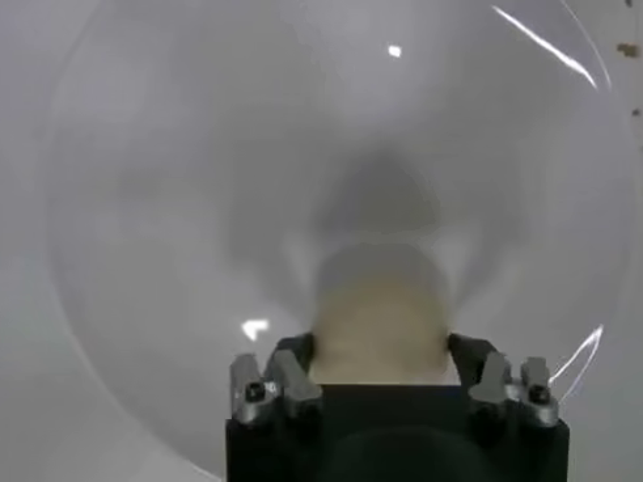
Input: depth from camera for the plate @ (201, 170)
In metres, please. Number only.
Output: 0.244
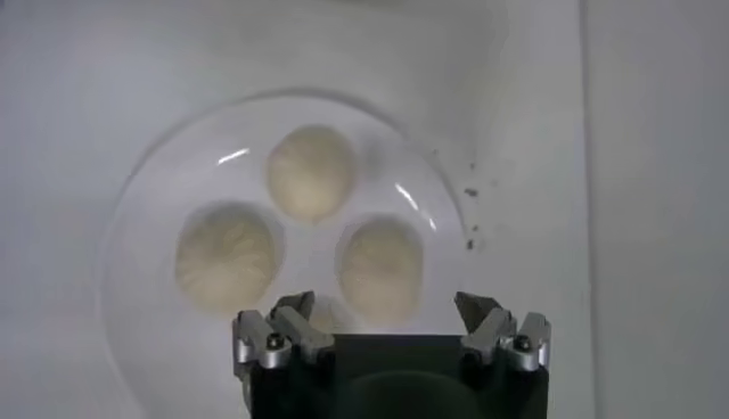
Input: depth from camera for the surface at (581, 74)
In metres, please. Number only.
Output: 0.422
